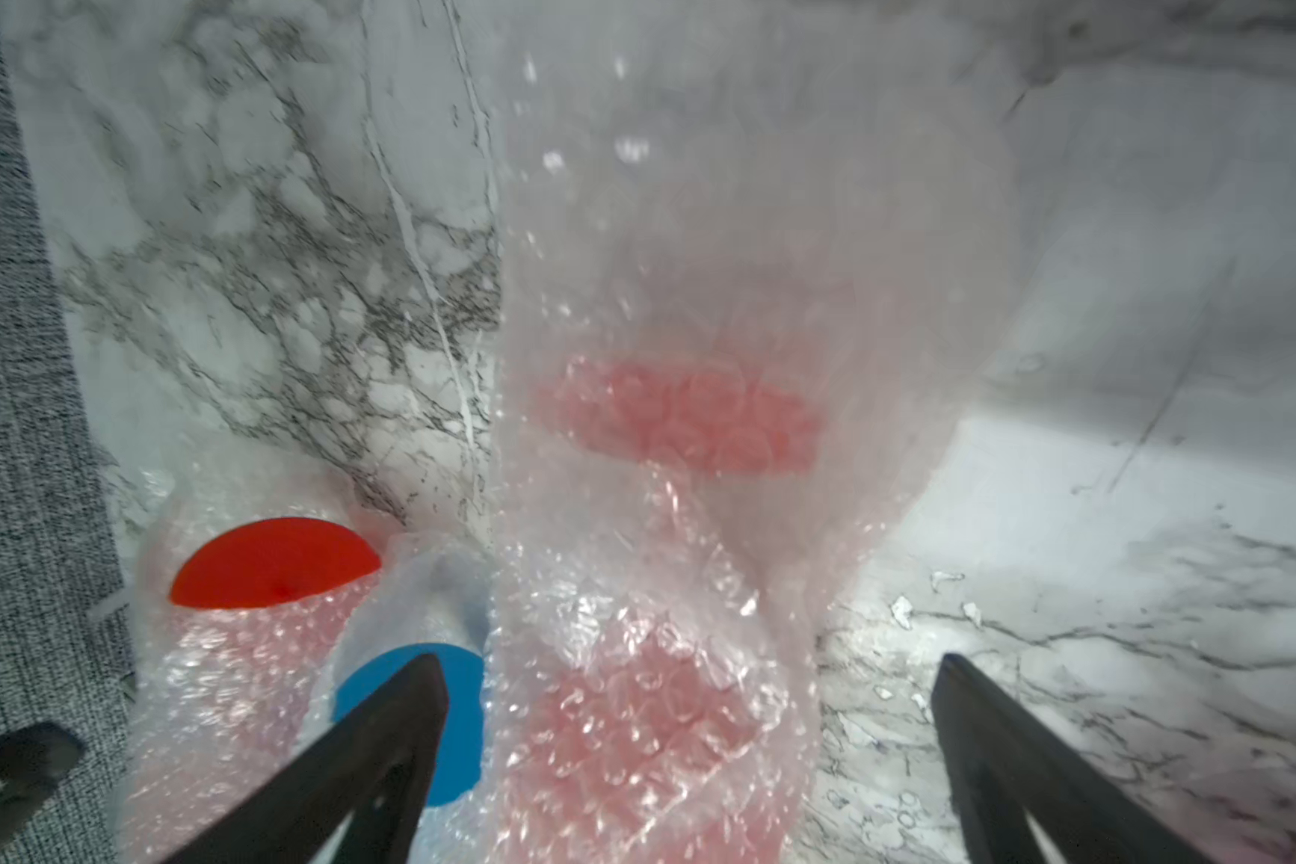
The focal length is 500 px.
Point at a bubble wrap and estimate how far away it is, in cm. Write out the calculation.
Pixel: (228, 666)
Edge pixels: (132, 618), (309, 701)
Apparent size = sqrt((309 - 132)^2 + (701 - 618)^2) = 195 px
Actual size: about 7.5 cm
Distance = focal length * actual size / apparent size = 500 * 7.5 / 195 = 19.2 cm
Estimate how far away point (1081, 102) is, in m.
0.112
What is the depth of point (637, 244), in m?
0.164
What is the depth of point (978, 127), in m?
0.121
